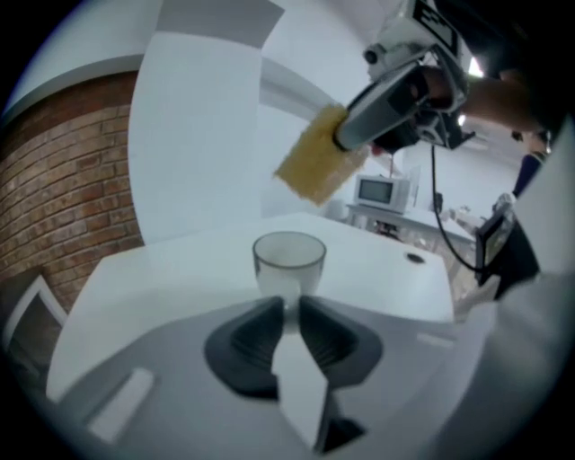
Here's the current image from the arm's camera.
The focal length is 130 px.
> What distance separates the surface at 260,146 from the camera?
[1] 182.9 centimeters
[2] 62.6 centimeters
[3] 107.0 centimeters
2
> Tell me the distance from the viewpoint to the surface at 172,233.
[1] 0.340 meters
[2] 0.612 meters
1
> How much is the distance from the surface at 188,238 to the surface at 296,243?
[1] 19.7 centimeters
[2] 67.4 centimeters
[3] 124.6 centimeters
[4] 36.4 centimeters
4
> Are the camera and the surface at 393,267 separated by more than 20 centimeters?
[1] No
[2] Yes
2
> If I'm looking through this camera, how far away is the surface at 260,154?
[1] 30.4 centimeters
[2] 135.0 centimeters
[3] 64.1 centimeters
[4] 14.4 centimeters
3
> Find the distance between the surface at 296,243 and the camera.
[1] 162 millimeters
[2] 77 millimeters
1
